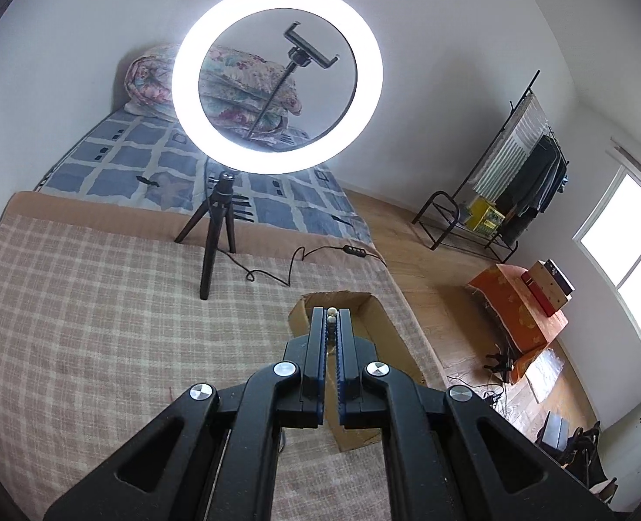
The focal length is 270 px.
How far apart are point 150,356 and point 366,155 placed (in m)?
1.819

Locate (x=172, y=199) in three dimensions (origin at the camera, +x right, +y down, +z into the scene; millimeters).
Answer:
(-350, -140, 553)

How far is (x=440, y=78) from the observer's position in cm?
141.3

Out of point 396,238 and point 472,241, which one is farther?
point 472,241

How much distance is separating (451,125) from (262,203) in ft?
5.892

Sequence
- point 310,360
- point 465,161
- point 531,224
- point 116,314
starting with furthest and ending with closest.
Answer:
point 531,224
point 465,161
point 116,314
point 310,360

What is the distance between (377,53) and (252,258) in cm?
42.5

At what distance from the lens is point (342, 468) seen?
0.301m

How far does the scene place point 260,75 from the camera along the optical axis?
2.691 feet

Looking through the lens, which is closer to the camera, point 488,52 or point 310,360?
point 310,360

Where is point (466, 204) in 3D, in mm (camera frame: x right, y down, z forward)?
(1233, -465, 2004)

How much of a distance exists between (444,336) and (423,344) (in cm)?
78.0

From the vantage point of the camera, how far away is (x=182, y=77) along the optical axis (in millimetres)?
219

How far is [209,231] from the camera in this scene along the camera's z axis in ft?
1.279

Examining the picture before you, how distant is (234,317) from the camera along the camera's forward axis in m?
0.413

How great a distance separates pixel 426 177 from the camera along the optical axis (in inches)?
81.45

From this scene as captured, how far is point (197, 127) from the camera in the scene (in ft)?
0.907

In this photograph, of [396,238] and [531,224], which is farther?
[531,224]

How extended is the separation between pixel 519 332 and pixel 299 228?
5.001 feet

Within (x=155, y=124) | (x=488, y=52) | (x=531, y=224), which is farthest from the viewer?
(x=531, y=224)

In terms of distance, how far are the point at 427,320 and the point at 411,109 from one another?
1389mm

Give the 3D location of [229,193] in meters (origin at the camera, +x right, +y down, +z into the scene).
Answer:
(-0.136, -0.099, 0.376)

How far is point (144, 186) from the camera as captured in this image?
0.531 meters
